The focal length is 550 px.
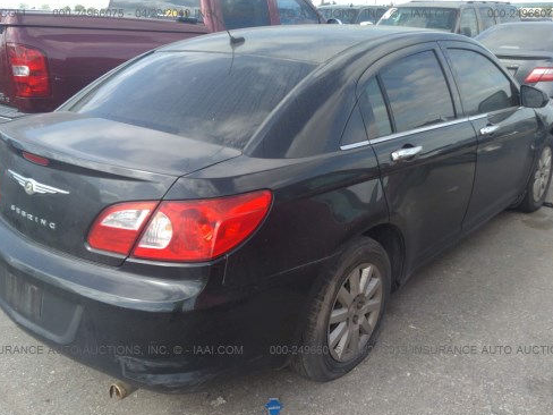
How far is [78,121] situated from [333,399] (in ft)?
5.86

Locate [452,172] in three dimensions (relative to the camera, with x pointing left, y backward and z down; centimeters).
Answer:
(-102, -321, -20)

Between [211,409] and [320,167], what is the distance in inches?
47.5

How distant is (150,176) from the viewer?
1.99 meters

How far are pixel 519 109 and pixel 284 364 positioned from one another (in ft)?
9.41

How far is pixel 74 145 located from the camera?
2264mm

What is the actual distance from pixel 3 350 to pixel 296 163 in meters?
1.87

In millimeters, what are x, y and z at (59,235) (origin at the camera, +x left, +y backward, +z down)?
(862, -2158, 110)

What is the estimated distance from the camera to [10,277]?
2317 millimetres

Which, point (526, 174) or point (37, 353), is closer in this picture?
point (37, 353)

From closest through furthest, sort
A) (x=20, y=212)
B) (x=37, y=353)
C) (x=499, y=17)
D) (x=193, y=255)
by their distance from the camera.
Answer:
1. (x=193, y=255)
2. (x=20, y=212)
3. (x=37, y=353)
4. (x=499, y=17)

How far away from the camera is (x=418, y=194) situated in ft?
9.58

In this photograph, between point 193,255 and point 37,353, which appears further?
point 37,353

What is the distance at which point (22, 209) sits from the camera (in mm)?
2327

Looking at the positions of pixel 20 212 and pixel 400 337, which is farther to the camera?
pixel 400 337

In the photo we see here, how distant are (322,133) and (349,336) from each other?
3.30ft

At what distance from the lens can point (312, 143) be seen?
91.9 inches

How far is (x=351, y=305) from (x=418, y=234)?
2.24ft

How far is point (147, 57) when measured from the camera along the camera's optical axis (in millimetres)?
3252

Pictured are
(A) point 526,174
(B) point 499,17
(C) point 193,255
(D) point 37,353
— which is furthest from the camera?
(B) point 499,17

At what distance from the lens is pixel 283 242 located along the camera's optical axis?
2149 millimetres

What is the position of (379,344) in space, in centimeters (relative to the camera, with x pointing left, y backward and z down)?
(-56, -301, 75)

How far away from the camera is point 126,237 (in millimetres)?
2008
